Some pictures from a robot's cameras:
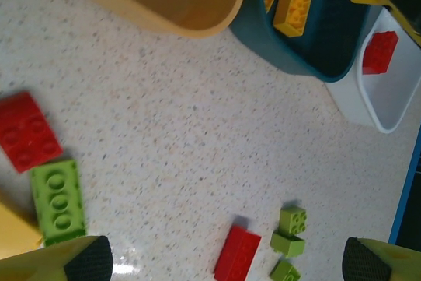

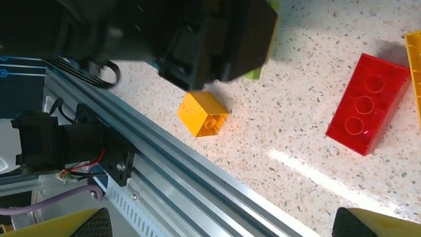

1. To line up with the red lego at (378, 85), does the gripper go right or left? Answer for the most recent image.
right
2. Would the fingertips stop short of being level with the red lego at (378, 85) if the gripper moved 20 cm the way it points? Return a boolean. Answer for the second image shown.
False
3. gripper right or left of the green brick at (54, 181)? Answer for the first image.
right
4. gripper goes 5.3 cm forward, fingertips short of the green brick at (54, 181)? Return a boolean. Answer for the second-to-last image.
True
